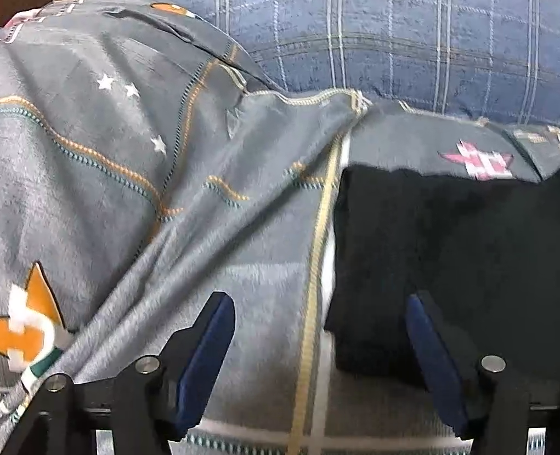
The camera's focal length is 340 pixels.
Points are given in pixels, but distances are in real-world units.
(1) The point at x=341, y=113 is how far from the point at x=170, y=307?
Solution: About 9.9 inches, straight-line.
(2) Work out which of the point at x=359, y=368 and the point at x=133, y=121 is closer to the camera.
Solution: Closer: the point at x=359, y=368
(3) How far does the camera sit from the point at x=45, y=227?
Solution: Depth: 6.4 inches.
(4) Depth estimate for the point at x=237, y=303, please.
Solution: I'd estimate 8.0 inches.
